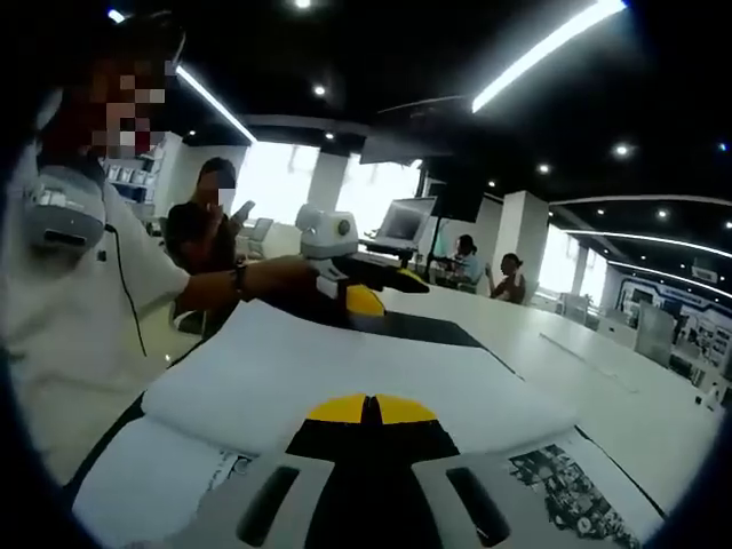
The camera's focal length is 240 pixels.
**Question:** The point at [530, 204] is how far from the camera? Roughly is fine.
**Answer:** That's 3.6 m.

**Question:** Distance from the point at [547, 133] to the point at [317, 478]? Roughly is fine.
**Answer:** approx 3.6 m

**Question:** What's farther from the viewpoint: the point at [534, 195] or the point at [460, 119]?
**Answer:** The point at [534, 195] is deeper.

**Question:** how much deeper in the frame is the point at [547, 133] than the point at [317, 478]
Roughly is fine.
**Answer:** Roughly 2.0 m.

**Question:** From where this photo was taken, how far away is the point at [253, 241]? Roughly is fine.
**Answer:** That's 2.8 m.

